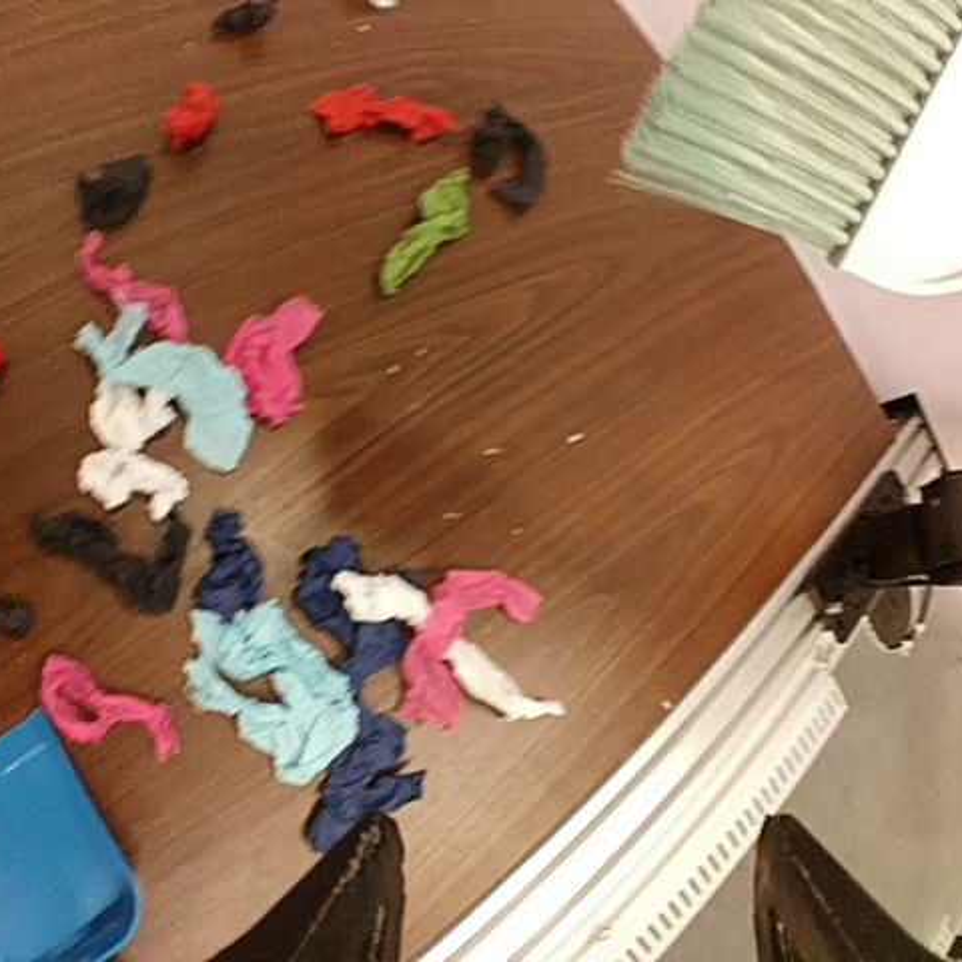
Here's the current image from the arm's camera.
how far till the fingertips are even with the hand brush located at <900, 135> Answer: 102mm
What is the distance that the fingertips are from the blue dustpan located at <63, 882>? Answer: 302mm
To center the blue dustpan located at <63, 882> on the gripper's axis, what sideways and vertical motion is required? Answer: 243mm to the left, 169mm down
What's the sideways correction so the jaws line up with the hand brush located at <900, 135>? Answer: 80mm to the right
